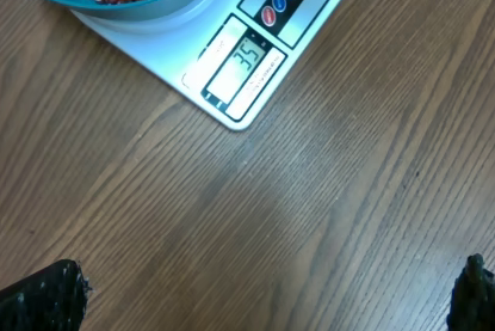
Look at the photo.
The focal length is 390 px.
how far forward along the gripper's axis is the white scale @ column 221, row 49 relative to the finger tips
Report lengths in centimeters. Roughly 23.1 cm
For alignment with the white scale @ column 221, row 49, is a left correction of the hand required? Yes
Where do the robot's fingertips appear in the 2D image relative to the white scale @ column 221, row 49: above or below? Below
